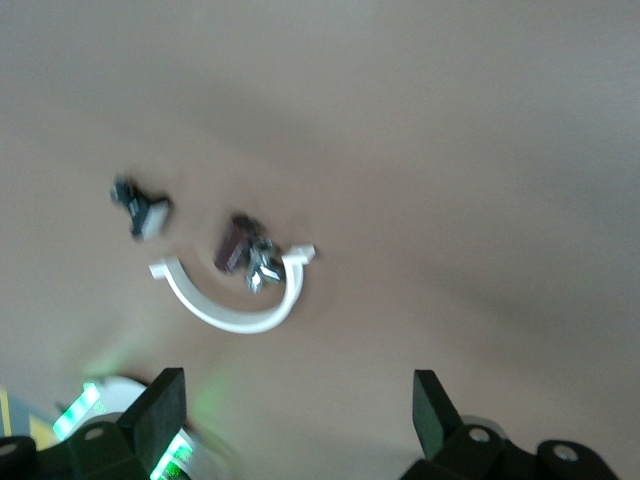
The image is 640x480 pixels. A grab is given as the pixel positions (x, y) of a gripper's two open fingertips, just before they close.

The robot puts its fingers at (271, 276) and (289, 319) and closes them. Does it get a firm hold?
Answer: No

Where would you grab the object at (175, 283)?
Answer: [[245, 299], [261, 339]]

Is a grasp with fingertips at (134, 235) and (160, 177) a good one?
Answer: Yes

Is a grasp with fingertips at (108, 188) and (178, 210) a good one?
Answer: Yes

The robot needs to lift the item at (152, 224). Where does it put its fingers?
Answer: [[112, 174], [167, 232]]

